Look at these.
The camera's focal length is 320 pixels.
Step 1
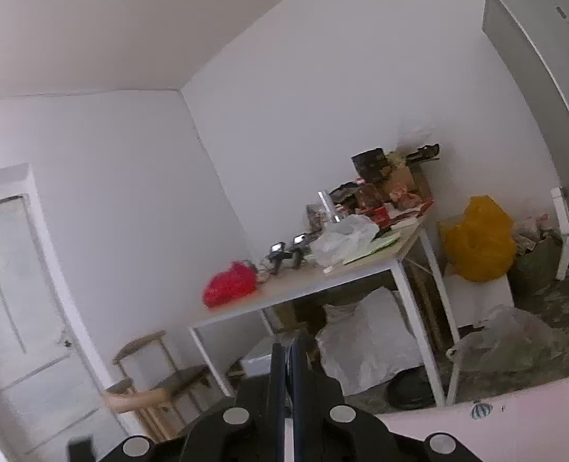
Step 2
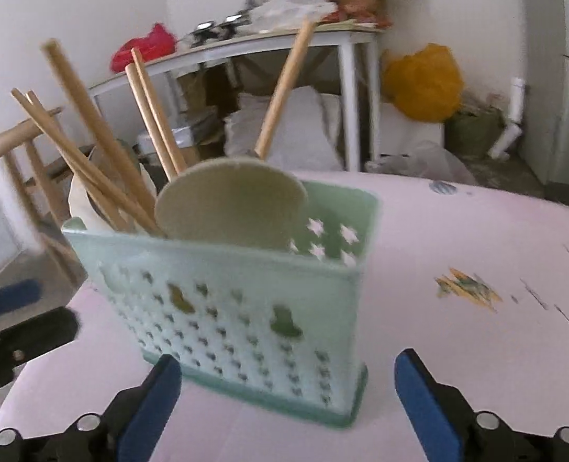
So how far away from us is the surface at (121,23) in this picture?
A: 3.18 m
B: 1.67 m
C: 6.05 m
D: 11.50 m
B: 1.67 m
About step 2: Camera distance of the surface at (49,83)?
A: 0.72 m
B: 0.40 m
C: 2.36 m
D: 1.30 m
D: 1.30 m
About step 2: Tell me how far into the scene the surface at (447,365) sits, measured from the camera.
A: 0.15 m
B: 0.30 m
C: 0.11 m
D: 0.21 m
D: 0.21 m
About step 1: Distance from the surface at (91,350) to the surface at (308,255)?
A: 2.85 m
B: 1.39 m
B: 1.39 m
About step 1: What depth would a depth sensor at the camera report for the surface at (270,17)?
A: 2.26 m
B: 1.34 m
A: 2.26 m
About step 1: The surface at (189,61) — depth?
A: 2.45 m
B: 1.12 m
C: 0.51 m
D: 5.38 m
A: 2.45 m
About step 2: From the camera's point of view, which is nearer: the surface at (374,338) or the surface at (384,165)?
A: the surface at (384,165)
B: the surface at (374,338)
B: the surface at (374,338)
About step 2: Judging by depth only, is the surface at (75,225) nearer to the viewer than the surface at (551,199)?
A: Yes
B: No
A: Yes
